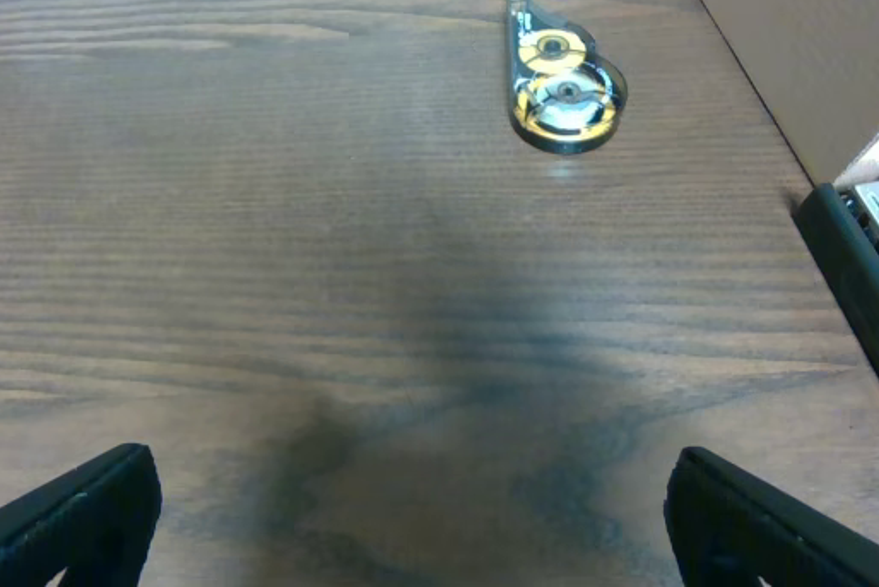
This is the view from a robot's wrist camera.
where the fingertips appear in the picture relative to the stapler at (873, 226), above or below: below
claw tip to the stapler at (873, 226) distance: 18 centimetres
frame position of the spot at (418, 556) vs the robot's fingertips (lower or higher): lower
